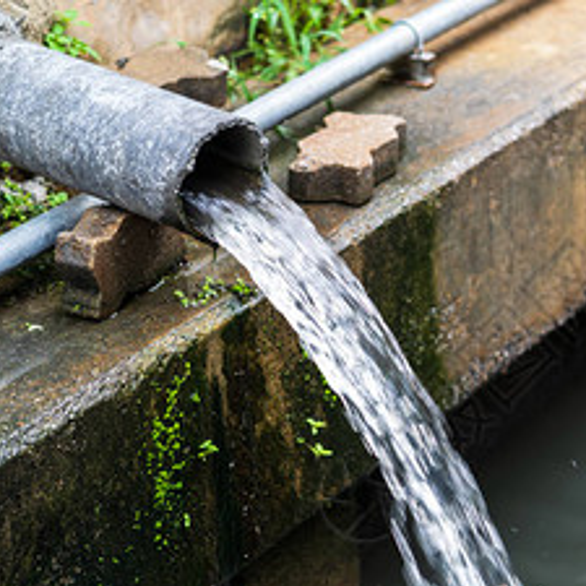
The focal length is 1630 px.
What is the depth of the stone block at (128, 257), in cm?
311.9
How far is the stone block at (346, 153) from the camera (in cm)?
344.9
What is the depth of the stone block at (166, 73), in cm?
364.4
